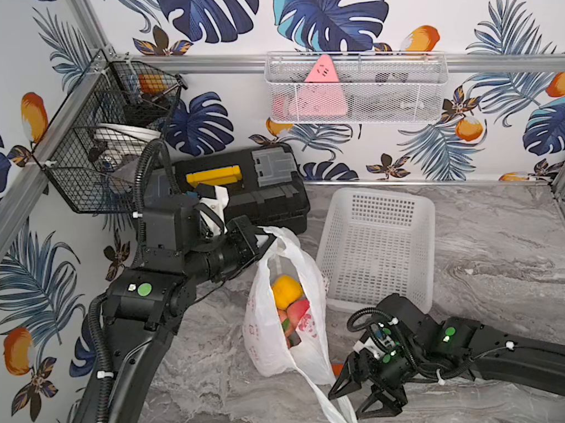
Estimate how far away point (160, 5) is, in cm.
86.7
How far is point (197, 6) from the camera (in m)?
0.867
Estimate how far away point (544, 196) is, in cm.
121.9
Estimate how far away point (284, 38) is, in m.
0.917
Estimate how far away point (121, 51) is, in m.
0.945
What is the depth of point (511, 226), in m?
1.147
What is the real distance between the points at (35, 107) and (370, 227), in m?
0.769
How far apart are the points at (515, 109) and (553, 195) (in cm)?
32.7
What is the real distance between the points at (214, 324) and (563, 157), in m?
1.067
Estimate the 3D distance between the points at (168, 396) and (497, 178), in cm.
106.4
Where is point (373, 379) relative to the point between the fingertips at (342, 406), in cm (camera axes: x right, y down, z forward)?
4.9, -7.3, -6.7
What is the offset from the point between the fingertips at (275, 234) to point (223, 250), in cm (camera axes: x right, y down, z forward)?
-5.6, 2.1, -11.4
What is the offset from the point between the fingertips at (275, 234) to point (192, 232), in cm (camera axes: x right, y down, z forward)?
-7.8, -0.5, -17.3
